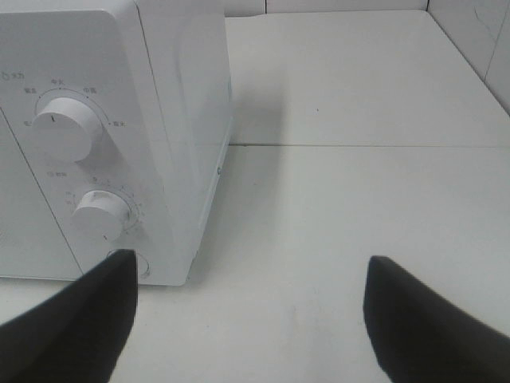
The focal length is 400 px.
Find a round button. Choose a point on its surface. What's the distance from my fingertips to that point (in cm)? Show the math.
Where the fingertips would meet: pixel (271, 311), depth ≈ 11.6 cm
Round button: pixel (68, 128), depth ≈ 24.0 cm
Ahead = object depth - fingertip depth = 24.0 - 11.6 = 12.4 cm
Right of the fingertips ≈ -11.6 cm
Down from the fingertips ≈ -6.8 cm
Total distance = √(ahead² + right² + down²) = √(12.4² + (-11.6)² + (-6.8)²) = 18.3 cm
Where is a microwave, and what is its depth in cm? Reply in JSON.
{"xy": [115, 88], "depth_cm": 24.2}
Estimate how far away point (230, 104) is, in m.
0.55
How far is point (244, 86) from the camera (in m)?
0.69
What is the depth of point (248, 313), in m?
0.35
